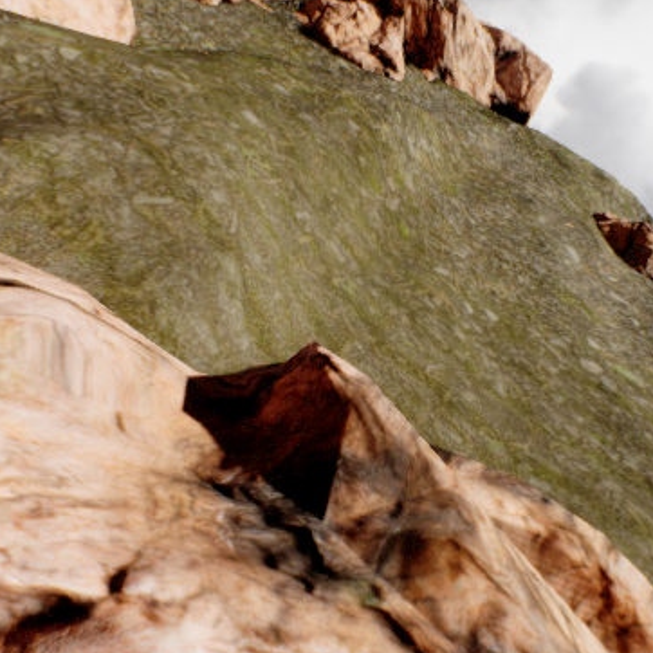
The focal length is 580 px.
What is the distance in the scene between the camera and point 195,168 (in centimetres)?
1840

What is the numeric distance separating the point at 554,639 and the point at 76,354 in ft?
26.7

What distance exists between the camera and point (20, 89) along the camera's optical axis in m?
18.8

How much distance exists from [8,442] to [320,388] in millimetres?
5086

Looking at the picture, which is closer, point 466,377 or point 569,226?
point 466,377

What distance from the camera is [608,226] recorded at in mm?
56425

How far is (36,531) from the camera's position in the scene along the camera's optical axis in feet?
21.6

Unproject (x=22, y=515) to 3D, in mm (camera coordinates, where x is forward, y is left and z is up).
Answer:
(6769, 3207, -2016)

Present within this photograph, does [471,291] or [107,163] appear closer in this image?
[107,163]

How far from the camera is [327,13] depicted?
67.4 m

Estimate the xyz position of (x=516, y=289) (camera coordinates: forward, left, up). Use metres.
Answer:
(32.68, -11.31, 2.23)

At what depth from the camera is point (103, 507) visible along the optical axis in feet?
25.0

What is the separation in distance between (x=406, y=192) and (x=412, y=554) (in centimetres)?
2806

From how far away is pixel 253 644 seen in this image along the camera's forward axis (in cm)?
618

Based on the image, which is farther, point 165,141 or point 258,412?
point 165,141

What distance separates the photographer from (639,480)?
64.4ft

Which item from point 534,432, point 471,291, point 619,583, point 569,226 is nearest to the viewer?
point 619,583

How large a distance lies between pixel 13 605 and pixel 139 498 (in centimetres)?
279

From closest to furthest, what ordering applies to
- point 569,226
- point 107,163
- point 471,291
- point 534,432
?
1. point 107,163
2. point 534,432
3. point 471,291
4. point 569,226

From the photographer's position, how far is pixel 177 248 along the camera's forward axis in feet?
50.1

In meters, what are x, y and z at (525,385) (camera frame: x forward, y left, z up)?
(23.35, -8.45, -2.42)

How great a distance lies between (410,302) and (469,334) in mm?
3215

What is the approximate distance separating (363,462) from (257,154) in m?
16.3
